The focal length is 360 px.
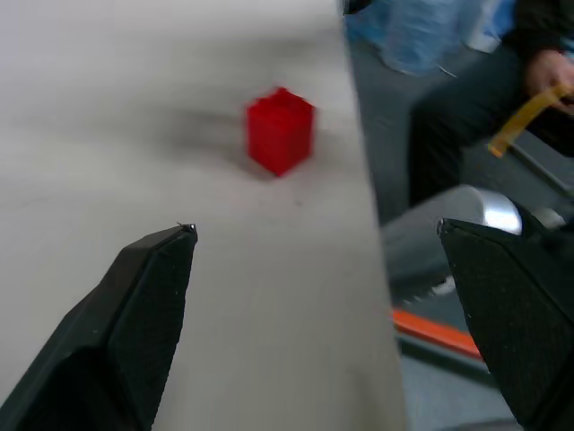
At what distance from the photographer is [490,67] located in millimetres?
919

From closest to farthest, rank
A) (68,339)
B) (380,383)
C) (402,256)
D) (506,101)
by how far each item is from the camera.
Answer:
(68,339), (380,383), (402,256), (506,101)

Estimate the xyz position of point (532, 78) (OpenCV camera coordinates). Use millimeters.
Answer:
(621, -352, 886)

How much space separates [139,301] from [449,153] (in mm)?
993

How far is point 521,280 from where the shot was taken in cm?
6.8

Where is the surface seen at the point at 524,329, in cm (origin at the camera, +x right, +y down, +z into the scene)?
(4.5, 2.2, 6.7)

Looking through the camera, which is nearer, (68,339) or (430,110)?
(68,339)

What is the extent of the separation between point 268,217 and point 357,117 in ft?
0.379

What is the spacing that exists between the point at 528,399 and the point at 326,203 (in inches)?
6.05

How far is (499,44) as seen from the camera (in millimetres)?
949

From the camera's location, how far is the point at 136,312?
6.5 centimetres

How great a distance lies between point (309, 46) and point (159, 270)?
1.022 feet

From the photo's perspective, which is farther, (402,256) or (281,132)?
(402,256)

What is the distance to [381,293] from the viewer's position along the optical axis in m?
0.176

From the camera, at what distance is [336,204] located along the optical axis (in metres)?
0.211

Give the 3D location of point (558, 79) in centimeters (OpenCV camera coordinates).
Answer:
(64.1, -32.6, 82.8)

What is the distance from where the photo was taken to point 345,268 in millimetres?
184

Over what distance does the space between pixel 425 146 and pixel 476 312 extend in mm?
929

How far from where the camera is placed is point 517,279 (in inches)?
2.70

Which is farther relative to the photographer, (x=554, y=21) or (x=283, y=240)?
(x=554, y=21)

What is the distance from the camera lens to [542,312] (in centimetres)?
6.2

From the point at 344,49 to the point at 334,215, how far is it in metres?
0.199

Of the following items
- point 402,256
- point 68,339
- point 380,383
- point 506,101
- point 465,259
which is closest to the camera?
point 68,339
